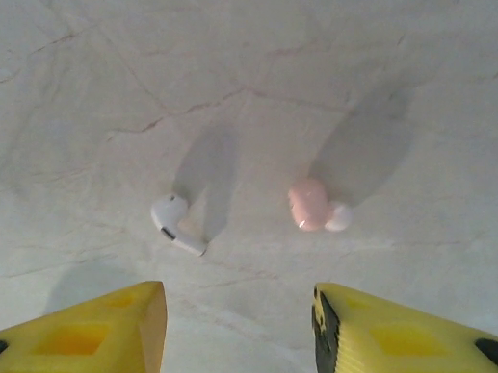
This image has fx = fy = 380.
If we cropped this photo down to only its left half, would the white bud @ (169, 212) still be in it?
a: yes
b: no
a
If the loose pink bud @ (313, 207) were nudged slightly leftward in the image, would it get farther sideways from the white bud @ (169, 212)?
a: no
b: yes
a
